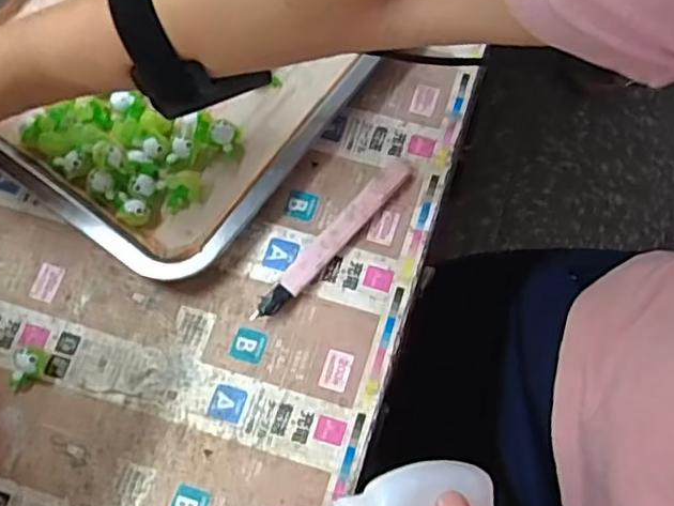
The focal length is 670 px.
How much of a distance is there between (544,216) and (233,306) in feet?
2.75

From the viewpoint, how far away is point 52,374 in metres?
0.41

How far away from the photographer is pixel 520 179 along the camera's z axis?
3.749 ft

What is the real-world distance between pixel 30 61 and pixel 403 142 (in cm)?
22.1

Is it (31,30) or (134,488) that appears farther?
(134,488)

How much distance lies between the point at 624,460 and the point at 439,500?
0.16m

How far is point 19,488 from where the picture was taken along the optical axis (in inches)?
15.30

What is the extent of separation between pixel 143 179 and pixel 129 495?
0.19 m

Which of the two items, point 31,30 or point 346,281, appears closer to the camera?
point 31,30

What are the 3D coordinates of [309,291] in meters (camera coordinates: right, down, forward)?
(-0.016, 0.024, 0.413)

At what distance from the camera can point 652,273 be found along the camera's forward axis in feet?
1.49

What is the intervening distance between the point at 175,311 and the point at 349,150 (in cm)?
15.2

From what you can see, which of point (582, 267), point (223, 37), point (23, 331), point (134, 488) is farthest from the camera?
point (582, 267)

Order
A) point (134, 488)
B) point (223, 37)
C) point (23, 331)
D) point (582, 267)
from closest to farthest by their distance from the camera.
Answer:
point (223, 37) < point (134, 488) < point (23, 331) < point (582, 267)

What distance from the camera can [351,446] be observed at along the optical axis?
381 mm

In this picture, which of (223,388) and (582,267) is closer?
(223,388)

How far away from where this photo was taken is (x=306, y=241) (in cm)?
42.5

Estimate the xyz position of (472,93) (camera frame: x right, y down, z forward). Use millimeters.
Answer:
(90, -105, 446)

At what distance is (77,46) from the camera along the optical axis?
32.7 cm

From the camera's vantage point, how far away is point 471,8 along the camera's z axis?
293 mm

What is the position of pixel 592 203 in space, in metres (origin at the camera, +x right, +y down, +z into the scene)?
(0.430, -0.083, 1.117)

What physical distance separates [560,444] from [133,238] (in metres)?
0.32

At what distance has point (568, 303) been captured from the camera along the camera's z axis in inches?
19.07
